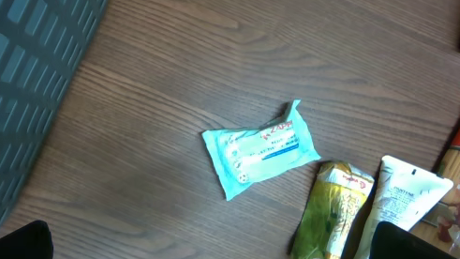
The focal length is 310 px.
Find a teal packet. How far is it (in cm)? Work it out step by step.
Location: (254, 154)
Opposite edges: (214, 166), (309, 133)
Size in the image = √((309 − 214)² + (166 − 133)²) = 101 px
Actual size ≈ 12.2 cm
Distance = focal length × actual size / size in the image = 310 × 12.2 / 101 = 37.4 cm
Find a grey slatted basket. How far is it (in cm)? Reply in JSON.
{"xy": [4, 17], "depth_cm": 17.7}
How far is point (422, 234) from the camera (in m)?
0.367
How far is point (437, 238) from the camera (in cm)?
35.9
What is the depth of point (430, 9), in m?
0.415
